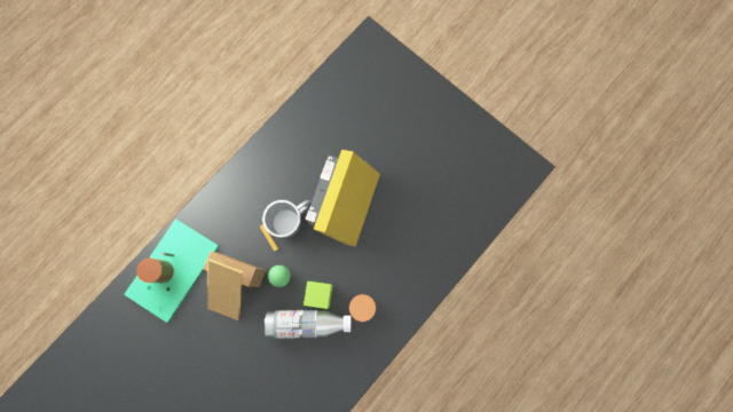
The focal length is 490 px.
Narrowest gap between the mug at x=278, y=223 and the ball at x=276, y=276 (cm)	5.5
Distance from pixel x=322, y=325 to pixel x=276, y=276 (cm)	13.1
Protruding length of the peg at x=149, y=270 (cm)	6.0
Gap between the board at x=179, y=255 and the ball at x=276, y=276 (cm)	12.3
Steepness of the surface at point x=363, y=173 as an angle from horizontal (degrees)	61
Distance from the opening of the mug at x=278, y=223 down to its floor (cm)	5.9
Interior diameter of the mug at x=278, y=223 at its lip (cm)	6.6
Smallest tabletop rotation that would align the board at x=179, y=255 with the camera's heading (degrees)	31
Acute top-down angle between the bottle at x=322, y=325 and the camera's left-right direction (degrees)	1
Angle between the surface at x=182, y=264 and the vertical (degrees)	90
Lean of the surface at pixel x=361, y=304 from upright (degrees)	90
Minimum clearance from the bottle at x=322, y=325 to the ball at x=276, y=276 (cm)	4.7
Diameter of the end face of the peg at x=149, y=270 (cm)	4.8
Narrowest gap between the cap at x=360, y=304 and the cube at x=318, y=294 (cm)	4.1
